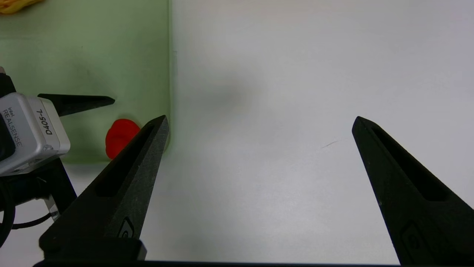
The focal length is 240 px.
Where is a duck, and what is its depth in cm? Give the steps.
Position in the image: (119, 136)
Edges: (105, 150), (131, 121)
Size in the image = √((131 - 105)² + (150 - 121)²) = 39 px
Physical size ≈ 4.4 cm
Distance = focal length · physical size / size in the image = 240 · 4.4 / 39 = 27.1 cm
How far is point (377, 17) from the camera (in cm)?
30.8
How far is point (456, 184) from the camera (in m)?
0.310
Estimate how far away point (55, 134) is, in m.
0.164
